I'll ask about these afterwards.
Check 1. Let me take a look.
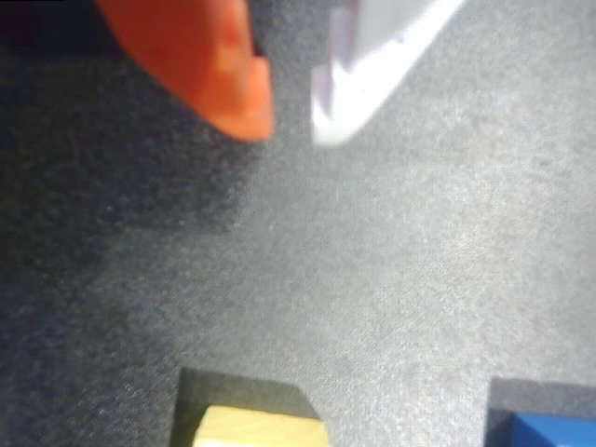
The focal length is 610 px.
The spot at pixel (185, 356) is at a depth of 10.9 centimeters.
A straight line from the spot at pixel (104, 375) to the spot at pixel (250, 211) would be 4.0 centimeters long.
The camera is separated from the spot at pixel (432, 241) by 11.4 centimeters.
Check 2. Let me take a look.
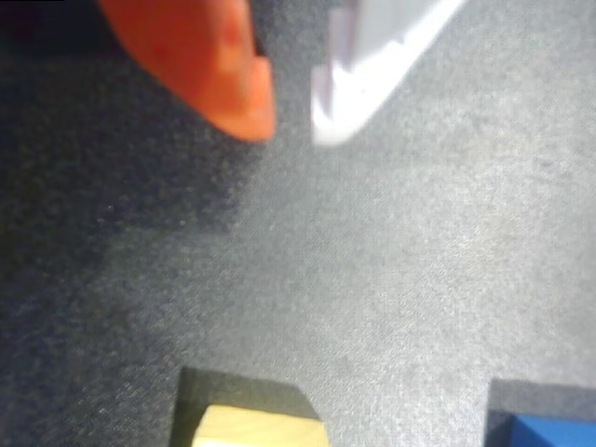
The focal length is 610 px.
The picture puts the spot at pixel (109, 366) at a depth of 10.4 centimeters.
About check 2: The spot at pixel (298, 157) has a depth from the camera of 11.0 centimeters.
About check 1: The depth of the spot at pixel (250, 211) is 11.1 centimeters.
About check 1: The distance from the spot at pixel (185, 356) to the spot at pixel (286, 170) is 3.8 centimeters.
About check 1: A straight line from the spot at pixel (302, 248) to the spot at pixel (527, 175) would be 4.5 centimeters long.
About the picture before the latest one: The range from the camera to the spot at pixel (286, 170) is 11.2 centimeters.
